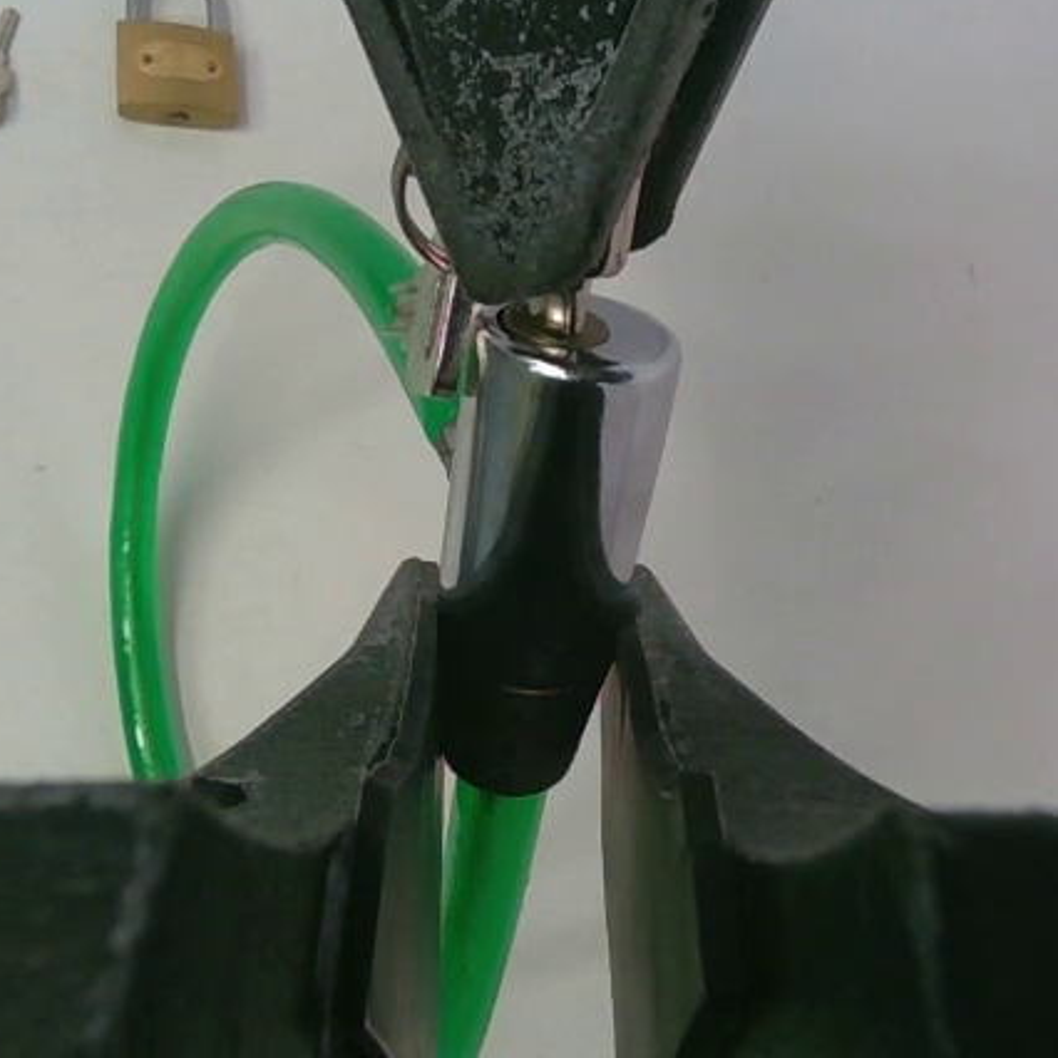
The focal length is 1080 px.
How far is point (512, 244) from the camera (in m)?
0.10
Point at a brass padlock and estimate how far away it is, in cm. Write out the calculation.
Pixel: (182, 90)
Edge pixels: (117, 44), (234, 44)
Span in the image = 234 - 117 = 117 px
True span ≈ 3.6 cm
Depth = focal length * true span / span in the image = 1080 * 3.6 / 117 = 33.2 cm
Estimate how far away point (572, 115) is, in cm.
8.7
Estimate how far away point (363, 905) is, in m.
0.07
